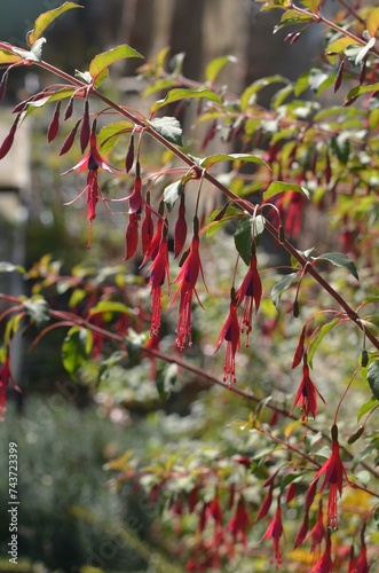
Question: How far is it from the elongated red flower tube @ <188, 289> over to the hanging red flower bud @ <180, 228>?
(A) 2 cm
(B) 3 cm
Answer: B

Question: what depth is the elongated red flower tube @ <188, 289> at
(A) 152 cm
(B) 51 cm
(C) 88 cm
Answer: B

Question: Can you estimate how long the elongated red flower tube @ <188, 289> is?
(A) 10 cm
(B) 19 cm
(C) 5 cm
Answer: C

